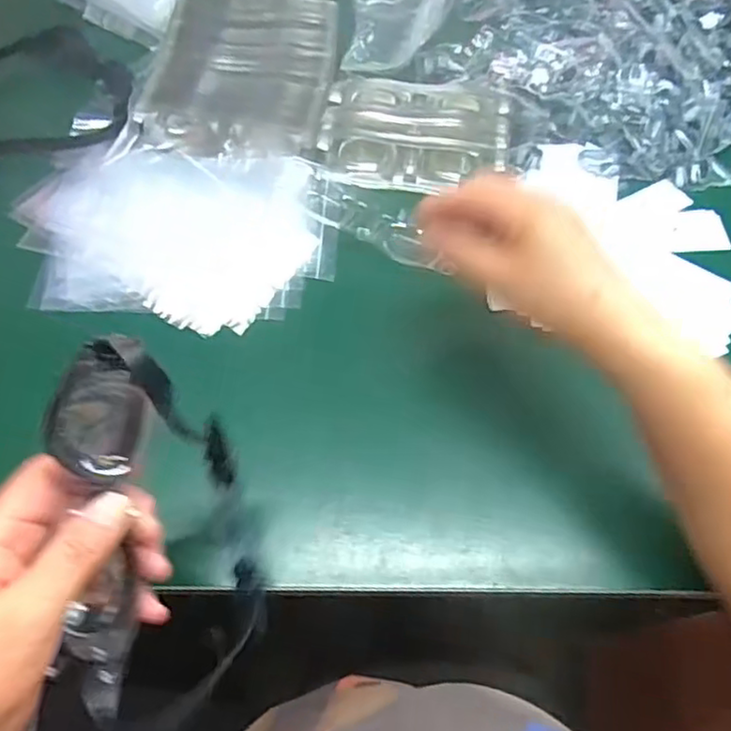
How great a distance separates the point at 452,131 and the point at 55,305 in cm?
35.0

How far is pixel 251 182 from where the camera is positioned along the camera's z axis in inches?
21.33

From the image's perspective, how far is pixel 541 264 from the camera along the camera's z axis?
33.9 cm

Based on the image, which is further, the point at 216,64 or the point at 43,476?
the point at 216,64

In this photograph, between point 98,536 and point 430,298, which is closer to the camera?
point 98,536

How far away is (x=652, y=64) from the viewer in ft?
1.88

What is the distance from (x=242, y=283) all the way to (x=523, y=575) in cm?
28.8

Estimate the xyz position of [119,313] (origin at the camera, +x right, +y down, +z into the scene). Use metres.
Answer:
(-0.187, -0.039, 0.492)

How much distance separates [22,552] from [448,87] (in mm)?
500

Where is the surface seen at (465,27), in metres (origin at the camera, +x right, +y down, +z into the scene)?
(0.101, -0.341, 0.643)

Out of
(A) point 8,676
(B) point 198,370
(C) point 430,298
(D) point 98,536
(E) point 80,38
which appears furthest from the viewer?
(E) point 80,38

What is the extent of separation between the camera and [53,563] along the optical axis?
27.4 cm

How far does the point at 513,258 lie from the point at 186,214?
29.3cm

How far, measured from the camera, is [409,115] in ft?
1.84

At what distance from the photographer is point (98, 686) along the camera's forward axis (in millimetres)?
289

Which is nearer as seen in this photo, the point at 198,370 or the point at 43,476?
the point at 43,476

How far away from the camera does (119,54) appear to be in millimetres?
629

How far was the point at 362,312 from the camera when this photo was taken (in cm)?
52.0

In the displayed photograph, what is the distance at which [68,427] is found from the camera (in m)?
0.28

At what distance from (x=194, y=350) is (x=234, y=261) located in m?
0.08

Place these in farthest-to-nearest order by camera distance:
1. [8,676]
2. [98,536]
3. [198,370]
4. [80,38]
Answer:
[80,38] > [198,370] > [98,536] > [8,676]

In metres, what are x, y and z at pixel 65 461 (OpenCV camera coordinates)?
(-0.137, 0.044, 0.297)

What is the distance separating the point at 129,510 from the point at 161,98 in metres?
0.39
